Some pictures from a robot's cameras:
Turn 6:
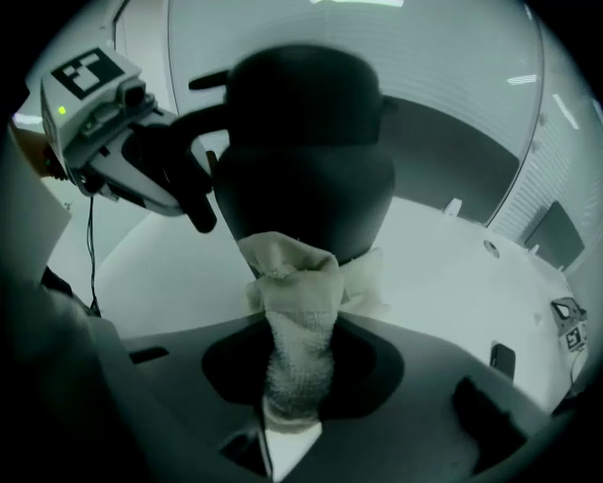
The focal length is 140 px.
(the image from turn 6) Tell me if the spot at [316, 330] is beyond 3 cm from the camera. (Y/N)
Y
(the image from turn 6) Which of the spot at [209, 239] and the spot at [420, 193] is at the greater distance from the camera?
The spot at [420, 193] is more distant.
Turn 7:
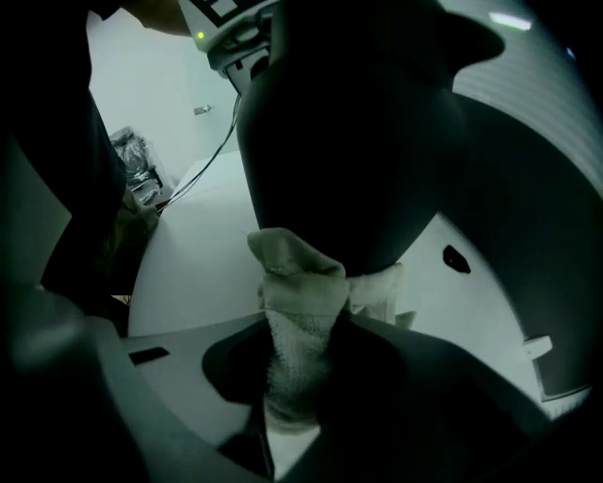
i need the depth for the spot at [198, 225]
That's 21.0 cm.
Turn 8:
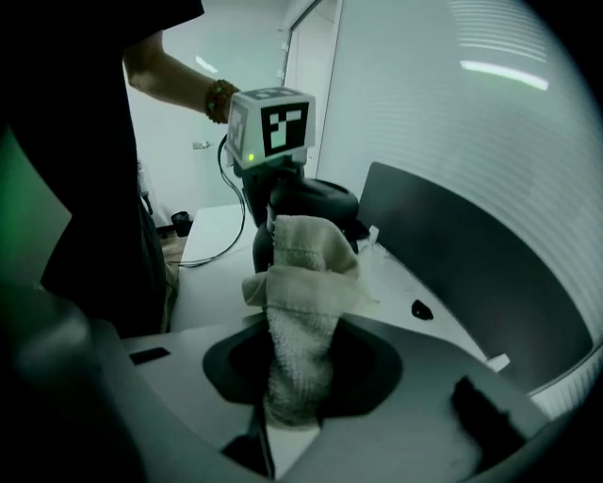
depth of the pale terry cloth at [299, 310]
It's about 8.1 cm away.
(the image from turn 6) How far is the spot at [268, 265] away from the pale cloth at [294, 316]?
Roughly 3.6 cm.
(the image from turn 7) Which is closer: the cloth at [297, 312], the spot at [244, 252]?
The cloth at [297, 312] is nearer the lens.
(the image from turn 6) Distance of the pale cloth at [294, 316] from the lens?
The depth is 7.7 cm.
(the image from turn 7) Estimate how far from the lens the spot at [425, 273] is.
It's 16.4 cm away.
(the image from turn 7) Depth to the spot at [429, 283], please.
15.4 cm.
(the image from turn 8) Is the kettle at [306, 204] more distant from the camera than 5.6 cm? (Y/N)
Y
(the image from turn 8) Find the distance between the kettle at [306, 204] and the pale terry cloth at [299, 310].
That's roughly 8.4 cm.
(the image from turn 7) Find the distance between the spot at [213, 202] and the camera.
It's about 25.3 cm away.
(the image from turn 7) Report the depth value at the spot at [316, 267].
Its depth is about 9.3 cm.
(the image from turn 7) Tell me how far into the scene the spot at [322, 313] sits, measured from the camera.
About 7.9 cm.
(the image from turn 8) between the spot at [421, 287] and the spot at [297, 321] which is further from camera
The more distant is the spot at [421, 287].
